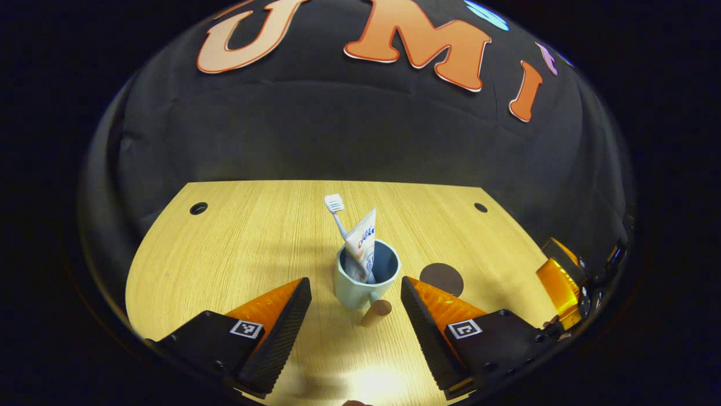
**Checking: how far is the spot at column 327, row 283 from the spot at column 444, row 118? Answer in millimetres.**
~532 millimetres

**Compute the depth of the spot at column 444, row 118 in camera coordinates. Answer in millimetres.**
~425 millimetres

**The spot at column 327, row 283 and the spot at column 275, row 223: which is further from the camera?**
the spot at column 275, row 223

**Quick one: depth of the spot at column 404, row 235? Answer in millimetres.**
~429 millimetres

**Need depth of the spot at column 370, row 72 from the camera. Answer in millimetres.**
~323 millimetres

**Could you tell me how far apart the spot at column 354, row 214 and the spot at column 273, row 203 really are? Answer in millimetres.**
~221 millimetres

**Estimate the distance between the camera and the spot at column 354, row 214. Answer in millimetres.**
~472 millimetres

